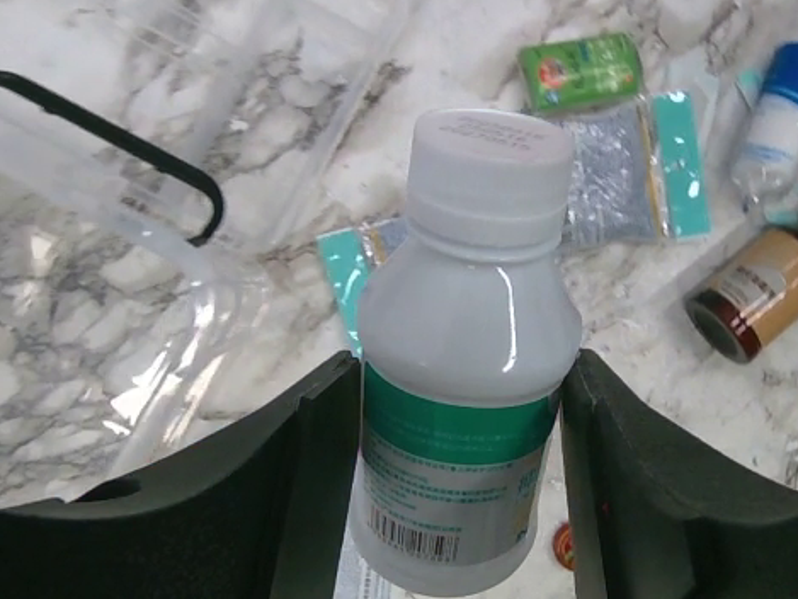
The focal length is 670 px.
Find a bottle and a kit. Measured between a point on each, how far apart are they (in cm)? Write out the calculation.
Bottle: pixel (461, 375), depth ≈ 11.8 cm
Kit: pixel (62, 273), depth ≈ 32.3 cm
Offset in the image plane ≈ 20.6 cm
Depth offset = 32.3 - 11.8 = 20.5 cm
Distance = √(offset in the image plane² + depth offset²) = √(20.6² + 20.5²) = 29.1 cm
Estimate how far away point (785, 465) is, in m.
0.38
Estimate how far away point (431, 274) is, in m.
0.12
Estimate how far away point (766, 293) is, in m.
0.33
